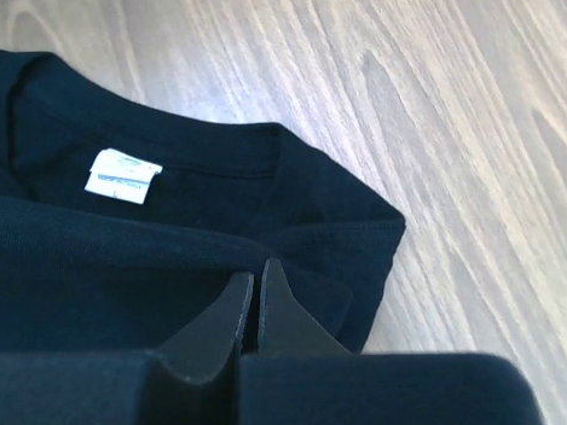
Input: From the camera, how far is pixel [116, 132]?
Output: 24.6 cm
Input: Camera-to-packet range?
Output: not found
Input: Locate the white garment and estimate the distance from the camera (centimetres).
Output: no white garment in view
Input: Find the neck tag and give the pixel.
Output: [122, 175]
